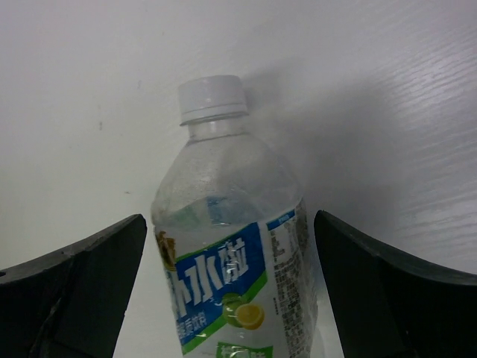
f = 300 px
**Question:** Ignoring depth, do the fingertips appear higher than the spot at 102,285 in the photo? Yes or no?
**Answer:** Yes.

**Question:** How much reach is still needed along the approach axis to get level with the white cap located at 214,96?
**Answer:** Estimated 2.4 centimeters.

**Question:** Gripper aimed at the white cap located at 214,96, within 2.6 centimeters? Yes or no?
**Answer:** no

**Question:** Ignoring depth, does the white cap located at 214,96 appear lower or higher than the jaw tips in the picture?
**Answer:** In the picture, the white cap located at 214,96 appears higher than the jaw tips.

